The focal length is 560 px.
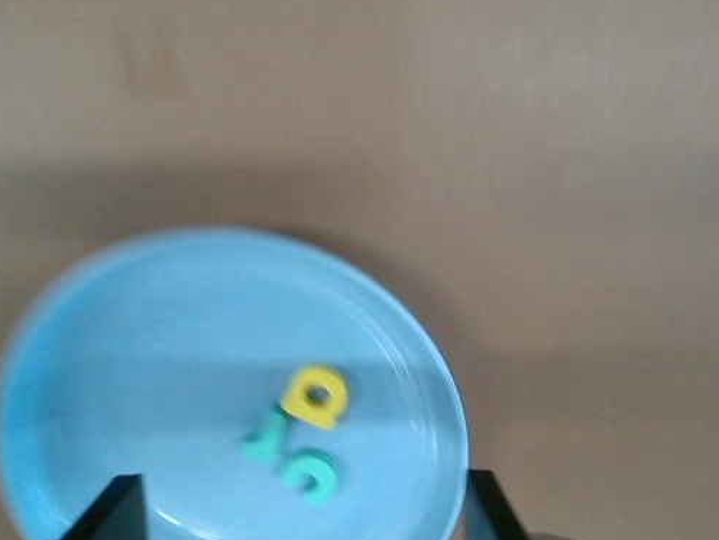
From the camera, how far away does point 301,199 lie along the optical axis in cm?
22.7

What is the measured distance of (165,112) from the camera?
21.7 centimetres

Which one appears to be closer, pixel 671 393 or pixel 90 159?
pixel 90 159

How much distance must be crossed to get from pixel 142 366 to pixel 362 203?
0.117m

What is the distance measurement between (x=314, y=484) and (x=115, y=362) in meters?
0.104

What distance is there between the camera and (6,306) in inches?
9.28

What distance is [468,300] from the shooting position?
0.786 ft

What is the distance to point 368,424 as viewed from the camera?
24.5cm

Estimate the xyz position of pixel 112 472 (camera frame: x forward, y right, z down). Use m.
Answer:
(0.249, -0.112, 0.092)

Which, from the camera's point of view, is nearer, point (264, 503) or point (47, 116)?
point (47, 116)

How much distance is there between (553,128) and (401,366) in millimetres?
114

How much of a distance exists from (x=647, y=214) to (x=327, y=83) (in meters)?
0.140

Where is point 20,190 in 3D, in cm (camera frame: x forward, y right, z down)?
(22.4, -13.8, -3.3)

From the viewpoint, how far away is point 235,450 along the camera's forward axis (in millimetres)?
249

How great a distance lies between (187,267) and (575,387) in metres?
0.176

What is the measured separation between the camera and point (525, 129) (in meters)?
0.222

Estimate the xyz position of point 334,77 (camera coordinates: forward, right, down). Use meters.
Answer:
(0.216, -0.010, -0.074)

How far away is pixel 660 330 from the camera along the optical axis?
0.805 ft

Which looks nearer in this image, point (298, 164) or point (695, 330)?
point (298, 164)

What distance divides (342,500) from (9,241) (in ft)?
0.601

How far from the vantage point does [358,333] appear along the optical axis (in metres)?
0.234
